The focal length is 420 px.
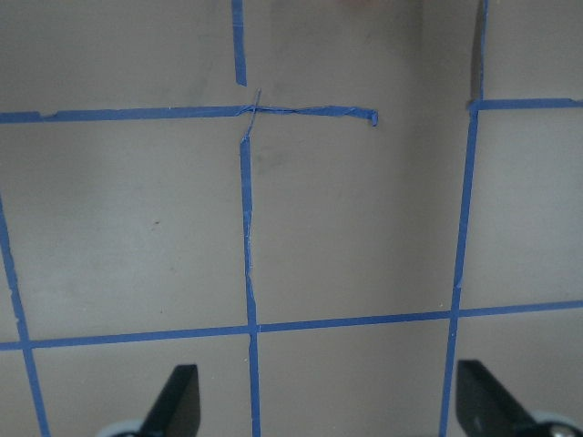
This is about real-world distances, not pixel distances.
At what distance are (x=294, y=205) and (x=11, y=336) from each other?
33.6 cm

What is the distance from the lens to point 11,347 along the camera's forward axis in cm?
45.6

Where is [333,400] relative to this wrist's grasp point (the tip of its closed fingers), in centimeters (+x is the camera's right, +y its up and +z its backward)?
(3.8, -16.3, -35.7)

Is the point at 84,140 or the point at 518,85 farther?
the point at 518,85

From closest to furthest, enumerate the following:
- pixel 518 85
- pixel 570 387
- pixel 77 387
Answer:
pixel 518 85
pixel 77 387
pixel 570 387

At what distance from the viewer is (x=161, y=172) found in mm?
420

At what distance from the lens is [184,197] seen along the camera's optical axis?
430mm

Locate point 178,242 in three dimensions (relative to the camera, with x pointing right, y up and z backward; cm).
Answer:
(-12.0, -2.4, -44.2)

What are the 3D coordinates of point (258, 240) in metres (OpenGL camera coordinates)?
(-0.037, -0.022, -0.450)

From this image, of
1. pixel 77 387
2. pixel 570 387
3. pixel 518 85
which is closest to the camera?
pixel 518 85

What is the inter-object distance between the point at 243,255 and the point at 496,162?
289mm

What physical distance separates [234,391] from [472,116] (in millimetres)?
405

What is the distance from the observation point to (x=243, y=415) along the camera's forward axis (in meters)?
0.510

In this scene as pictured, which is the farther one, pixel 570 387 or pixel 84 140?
pixel 570 387

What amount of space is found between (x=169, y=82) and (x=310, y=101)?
5.30 inches

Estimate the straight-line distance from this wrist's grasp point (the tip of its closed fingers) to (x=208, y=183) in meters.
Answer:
0.300

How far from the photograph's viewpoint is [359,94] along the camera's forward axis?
41.8cm

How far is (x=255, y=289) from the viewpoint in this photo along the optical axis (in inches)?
18.34

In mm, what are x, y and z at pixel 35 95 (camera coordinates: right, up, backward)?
(-238, 116, -390)

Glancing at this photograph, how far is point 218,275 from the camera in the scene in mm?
457

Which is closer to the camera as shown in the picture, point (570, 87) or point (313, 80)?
point (313, 80)

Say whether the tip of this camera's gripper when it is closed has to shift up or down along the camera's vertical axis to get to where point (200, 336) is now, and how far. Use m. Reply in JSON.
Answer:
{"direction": "down", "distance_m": 0.073}

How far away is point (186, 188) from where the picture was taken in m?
0.427

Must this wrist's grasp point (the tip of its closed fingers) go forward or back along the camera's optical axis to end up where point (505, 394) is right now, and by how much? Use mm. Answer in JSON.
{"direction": "back", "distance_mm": 40}

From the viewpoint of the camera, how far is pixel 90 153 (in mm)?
409

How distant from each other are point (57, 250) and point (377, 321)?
0.355 metres

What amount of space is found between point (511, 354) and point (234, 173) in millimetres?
406
